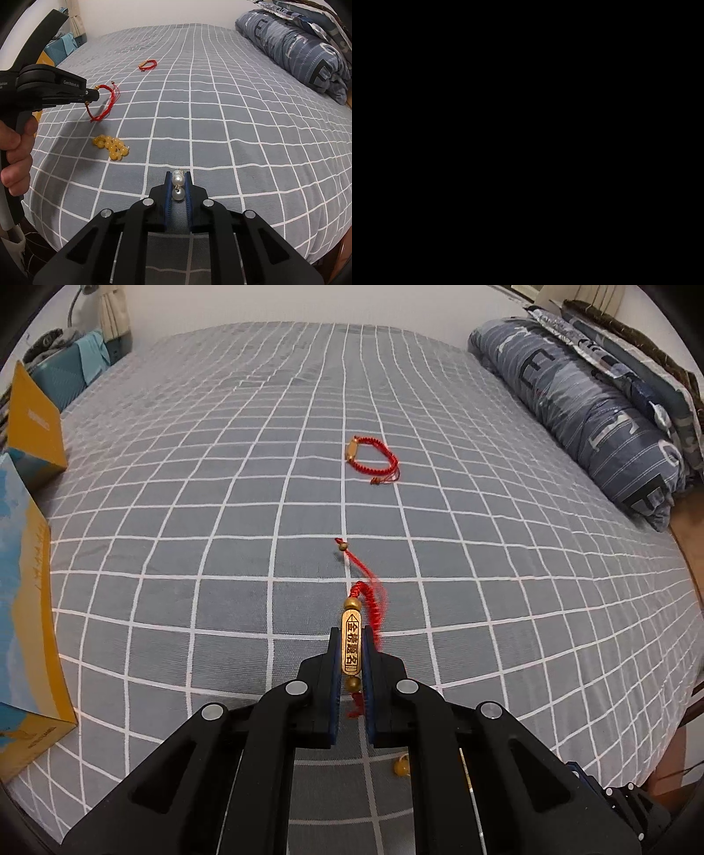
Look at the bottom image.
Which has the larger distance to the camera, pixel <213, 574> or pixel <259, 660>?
Pixel <213, 574> is the farther one.
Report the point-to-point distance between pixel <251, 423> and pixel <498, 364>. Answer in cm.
It comes to 89cm.
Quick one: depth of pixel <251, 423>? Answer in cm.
29cm or so.
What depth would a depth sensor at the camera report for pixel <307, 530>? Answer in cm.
I'd estimate 19cm.
